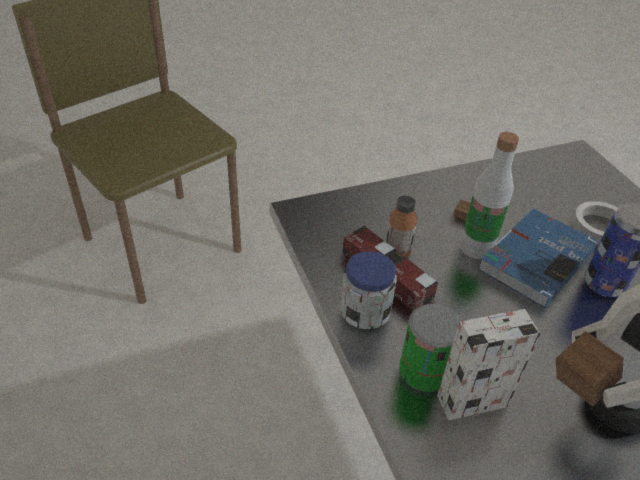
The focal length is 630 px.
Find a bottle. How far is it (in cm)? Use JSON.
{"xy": [402, 225], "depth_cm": 102.7}
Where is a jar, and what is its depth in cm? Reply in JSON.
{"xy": [368, 290], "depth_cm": 90.3}
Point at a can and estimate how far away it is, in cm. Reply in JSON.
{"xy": [428, 346], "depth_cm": 81.7}
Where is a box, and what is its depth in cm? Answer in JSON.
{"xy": [408, 275], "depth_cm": 99.8}
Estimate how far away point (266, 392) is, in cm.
182.1
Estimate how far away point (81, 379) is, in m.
1.827
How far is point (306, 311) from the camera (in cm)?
205.0
